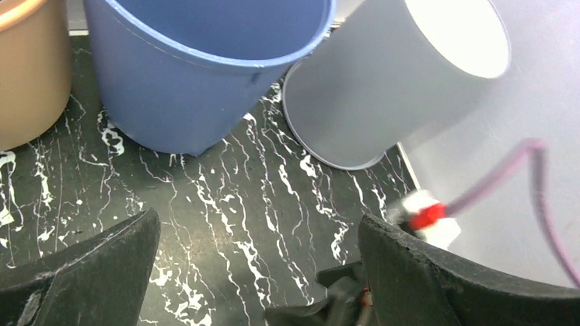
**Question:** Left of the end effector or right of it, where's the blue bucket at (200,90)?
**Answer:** left

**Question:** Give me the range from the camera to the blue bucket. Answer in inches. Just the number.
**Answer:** 12.3

